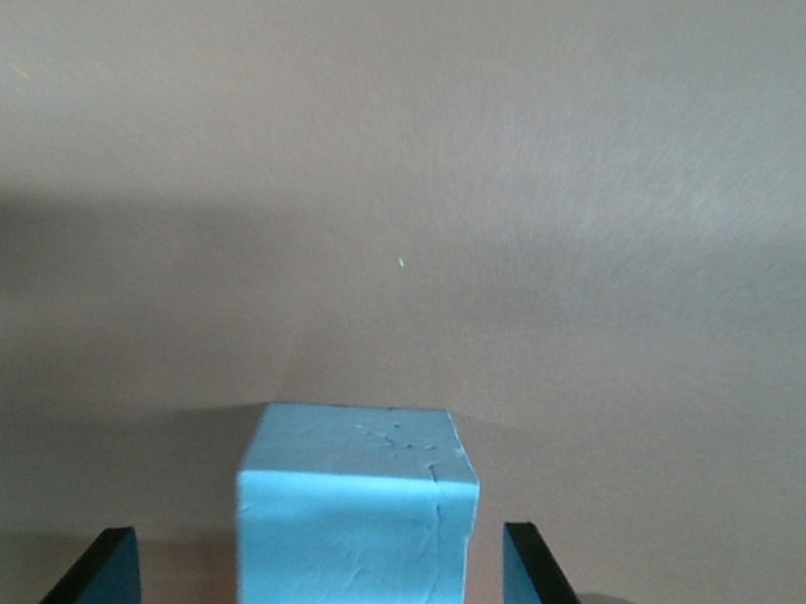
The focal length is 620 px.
Seen from the wrist camera, the light blue block seen at <355, 496> is offset from the fingertips by 0.9 centimetres right.
The gripper-frame vertical offset from the gripper line to the light blue block seen at <355, 496> comes out to 1.5 centimetres up.
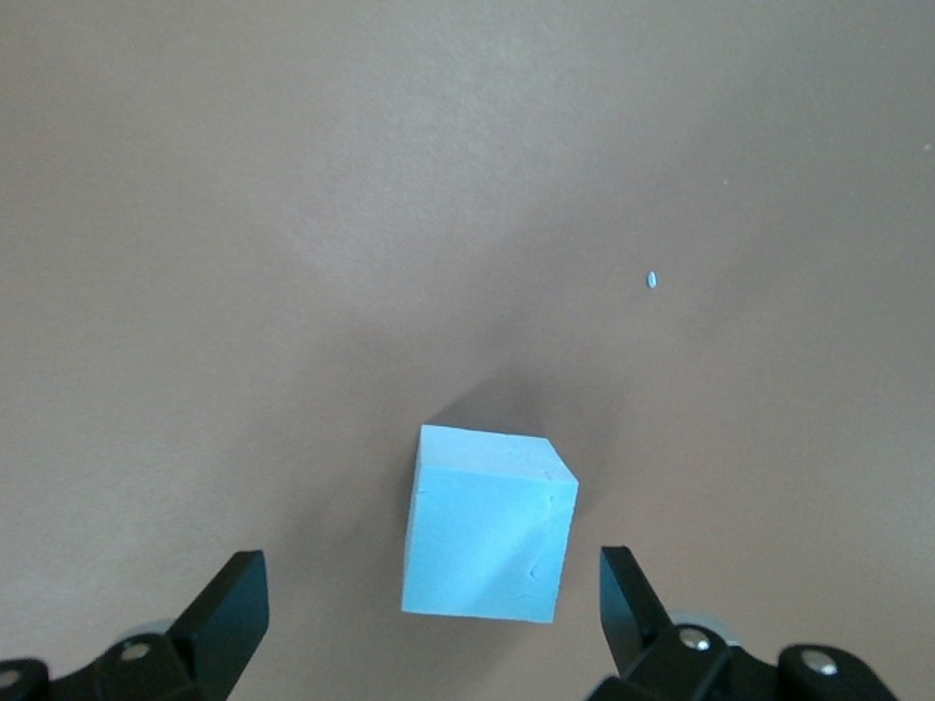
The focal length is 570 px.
Seen from the wrist camera, the light blue block seen at <491, 507> is offset from the fingertips by 1.9 centimetres right.
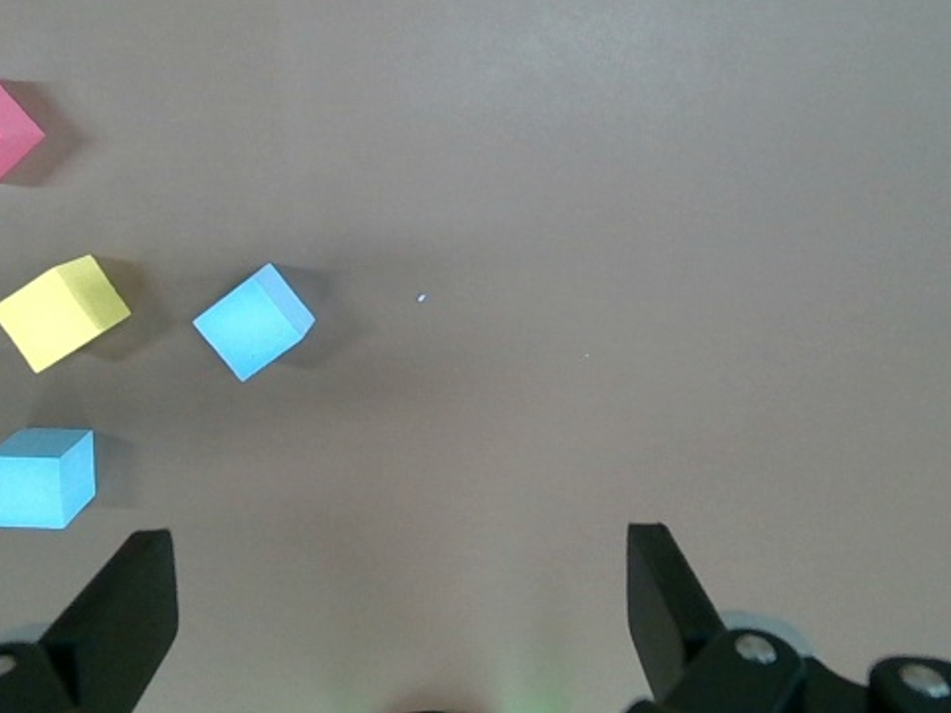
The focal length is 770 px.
Seen from the wrist camera, the light blue foam cube seen at <260, 317> is offset from the fingertips by 13.0 centimetres left.
